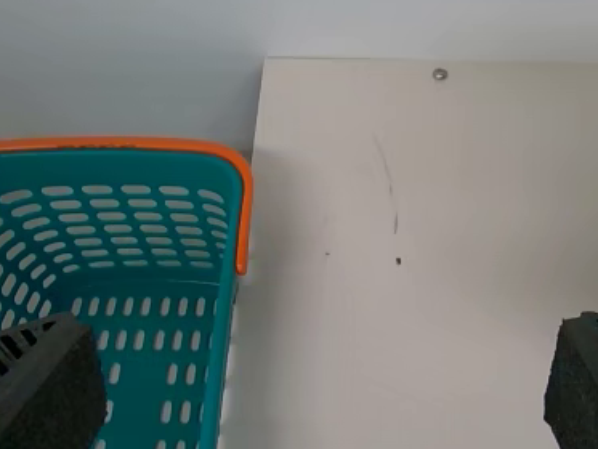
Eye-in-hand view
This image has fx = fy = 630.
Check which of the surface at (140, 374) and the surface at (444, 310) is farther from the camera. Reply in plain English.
It's the surface at (140, 374).
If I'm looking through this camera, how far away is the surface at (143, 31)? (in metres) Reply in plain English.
About 0.611 m.
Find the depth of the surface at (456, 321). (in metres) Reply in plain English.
The depth is 0.462 m.
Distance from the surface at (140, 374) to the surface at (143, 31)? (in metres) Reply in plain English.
Somewhere around 0.318 m.
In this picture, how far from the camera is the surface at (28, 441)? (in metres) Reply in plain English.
About 0.092 m.
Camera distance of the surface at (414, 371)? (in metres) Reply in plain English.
It's 0.445 m away.
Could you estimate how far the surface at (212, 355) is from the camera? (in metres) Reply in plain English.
That's 0.403 m.
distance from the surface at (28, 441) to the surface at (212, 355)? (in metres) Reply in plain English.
0.316 m
